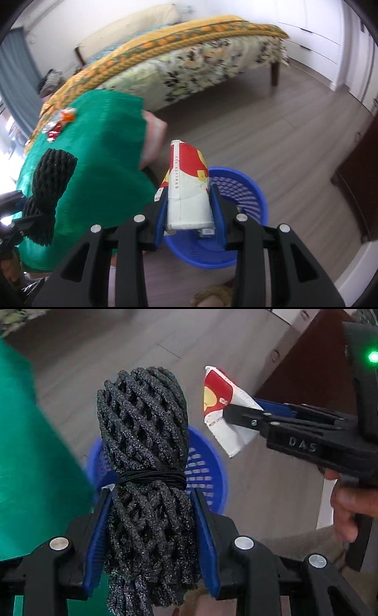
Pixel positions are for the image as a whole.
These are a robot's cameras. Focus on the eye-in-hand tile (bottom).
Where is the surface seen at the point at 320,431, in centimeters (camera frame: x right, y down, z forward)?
(9.2, -1.9, 15.8)

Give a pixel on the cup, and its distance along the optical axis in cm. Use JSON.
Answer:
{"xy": [221, 404], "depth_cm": 23.7}

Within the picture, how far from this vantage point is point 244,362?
1.158 m

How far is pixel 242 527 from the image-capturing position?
75.6cm

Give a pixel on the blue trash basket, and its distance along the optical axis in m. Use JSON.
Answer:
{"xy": [204, 464], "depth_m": 0.515}

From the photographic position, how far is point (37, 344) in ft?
2.418

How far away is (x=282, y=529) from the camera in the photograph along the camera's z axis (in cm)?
81.2

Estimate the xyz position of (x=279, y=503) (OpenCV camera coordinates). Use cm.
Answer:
(32.3, 14.9, 85.2)

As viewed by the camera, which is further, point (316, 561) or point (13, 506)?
point (13, 506)

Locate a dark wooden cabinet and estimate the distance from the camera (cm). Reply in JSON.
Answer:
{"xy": [330, 367], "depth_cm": 69.2}

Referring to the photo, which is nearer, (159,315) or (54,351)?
(54,351)

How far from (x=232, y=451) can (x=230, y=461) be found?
0.614 meters

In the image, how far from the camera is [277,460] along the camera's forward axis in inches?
36.95

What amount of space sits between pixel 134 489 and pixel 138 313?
1203mm

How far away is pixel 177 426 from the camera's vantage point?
4.49 inches

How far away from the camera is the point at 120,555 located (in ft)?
0.299

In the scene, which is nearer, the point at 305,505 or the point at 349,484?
the point at 349,484

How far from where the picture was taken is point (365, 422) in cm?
13.8

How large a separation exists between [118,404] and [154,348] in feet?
3.156
